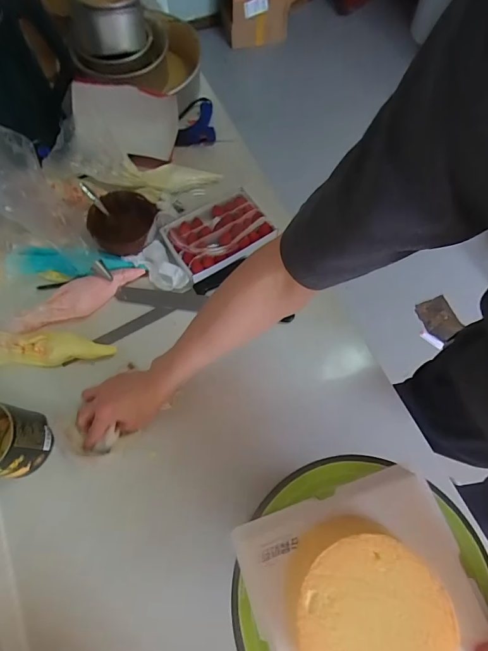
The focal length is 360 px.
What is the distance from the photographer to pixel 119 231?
683 mm

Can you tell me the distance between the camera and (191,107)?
82.0 cm

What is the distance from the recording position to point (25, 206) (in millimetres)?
597

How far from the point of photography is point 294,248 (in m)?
0.32

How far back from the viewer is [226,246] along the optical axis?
0.66 meters

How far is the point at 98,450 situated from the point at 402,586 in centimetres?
42.7

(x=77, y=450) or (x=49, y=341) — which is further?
(x=49, y=341)

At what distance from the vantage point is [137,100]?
27.28 inches

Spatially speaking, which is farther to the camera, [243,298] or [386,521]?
[386,521]

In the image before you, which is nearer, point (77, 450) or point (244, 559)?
point (244, 559)

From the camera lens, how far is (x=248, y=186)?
1.01m

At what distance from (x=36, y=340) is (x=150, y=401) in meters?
0.25

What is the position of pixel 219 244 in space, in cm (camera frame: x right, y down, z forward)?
(-4.4, -14.7, 66.5)

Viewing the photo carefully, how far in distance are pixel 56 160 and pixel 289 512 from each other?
0.73 meters

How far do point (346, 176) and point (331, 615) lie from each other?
14.44 inches

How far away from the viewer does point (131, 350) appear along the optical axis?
25.74 inches

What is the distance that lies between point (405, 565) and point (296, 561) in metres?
0.11

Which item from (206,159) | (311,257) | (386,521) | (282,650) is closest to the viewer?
(311,257)

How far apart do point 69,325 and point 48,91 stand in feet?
1.57

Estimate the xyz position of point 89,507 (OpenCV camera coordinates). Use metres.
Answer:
(-0.266, 0.313, 0.626)

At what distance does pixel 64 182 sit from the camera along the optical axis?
28.97 inches

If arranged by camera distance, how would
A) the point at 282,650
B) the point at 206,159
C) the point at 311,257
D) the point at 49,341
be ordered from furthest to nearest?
1. the point at 206,159
2. the point at 49,341
3. the point at 282,650
4. the point at 311,257

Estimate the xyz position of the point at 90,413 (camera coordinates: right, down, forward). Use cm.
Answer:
(-22.2, 12.7, 52.5)
